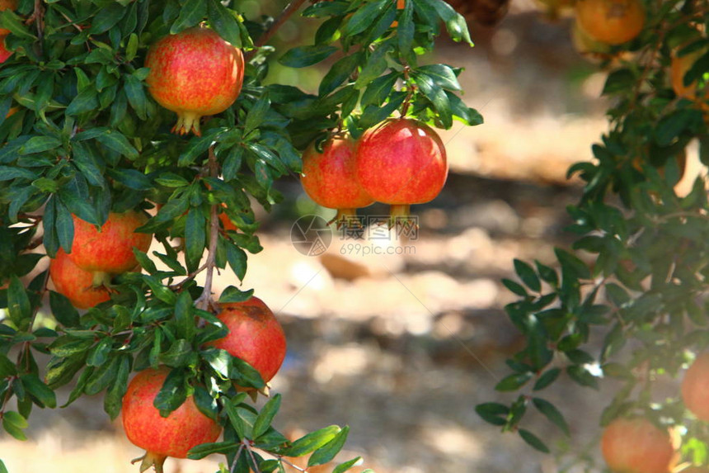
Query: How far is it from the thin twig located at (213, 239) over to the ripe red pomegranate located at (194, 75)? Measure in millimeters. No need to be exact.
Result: 149 mm
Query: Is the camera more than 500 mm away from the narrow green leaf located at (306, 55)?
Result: Yes
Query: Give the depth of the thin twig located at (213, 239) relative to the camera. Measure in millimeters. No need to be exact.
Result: 1055 mm
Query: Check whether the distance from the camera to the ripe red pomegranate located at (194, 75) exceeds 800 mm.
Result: Yes
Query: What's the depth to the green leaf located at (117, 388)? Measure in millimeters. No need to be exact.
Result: 1002 mm
